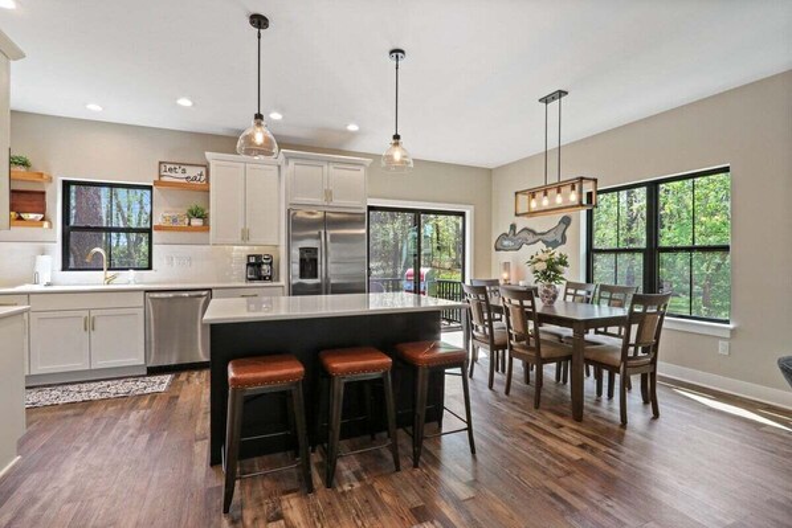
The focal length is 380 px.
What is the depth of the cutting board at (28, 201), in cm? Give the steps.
Endpoints: (10, 201), (46, 202)
Physical span ≈ 38.8 cm
Span in pixels = √((46 - 10)² + (202 - 201)²) = 36 px
Depth = focal length × physical span / span in pixels = 380 × 38.8 / 36 = 409.6 cm
